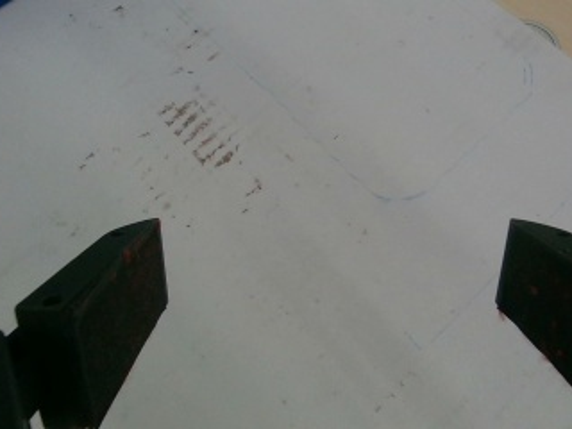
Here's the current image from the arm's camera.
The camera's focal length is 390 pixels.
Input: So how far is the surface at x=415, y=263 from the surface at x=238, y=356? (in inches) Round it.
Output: 5
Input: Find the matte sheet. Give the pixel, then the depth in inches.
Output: x=345, y=295, 10 inches
